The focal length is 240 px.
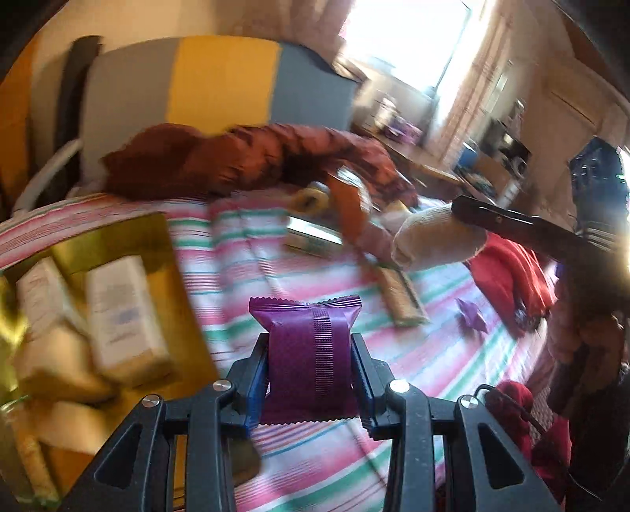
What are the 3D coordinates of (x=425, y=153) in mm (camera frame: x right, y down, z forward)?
(708, -739, 1224)

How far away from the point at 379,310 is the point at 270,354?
231mm

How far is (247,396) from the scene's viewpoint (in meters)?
0.071

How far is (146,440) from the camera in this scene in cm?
4.5

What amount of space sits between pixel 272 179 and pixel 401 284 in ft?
0.935

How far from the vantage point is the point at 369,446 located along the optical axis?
0.179m

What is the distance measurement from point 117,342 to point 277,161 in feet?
1.211

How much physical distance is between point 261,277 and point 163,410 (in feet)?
0.733

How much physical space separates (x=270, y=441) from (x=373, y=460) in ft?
0.317

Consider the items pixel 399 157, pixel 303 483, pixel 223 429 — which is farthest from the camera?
pixel 399 157

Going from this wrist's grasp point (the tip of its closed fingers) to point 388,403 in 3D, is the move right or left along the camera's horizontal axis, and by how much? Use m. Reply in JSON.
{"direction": "right", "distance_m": 0.027}

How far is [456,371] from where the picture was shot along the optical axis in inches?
10.44

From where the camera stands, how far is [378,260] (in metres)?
0.363

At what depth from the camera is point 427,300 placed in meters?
0.349

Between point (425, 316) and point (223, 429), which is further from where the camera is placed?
point (425, 316)

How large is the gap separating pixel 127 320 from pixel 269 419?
130 mm

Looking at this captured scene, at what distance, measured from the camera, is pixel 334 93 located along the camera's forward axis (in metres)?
0.800

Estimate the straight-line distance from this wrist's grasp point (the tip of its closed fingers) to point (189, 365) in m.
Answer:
0.135

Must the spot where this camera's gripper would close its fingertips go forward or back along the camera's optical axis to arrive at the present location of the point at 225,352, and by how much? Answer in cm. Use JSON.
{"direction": "forward", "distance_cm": 8.3}

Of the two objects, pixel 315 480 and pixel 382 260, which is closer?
pixel 315 480

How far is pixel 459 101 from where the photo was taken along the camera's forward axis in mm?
1003

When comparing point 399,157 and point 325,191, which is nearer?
point 325,191

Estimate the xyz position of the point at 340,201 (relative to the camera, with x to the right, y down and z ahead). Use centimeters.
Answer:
(4.9, -11.8, 37.6)

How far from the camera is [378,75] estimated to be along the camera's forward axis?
99.4cm

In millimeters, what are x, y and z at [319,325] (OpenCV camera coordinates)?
(5, 22, 105)

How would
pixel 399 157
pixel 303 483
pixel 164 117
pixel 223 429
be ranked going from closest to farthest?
1. pixel 223 429
2. pixel 303 483
3. pixel 164 117
4. pixel 399 157

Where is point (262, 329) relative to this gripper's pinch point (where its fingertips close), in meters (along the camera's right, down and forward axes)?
(-0.047, 0.019, 0.105)
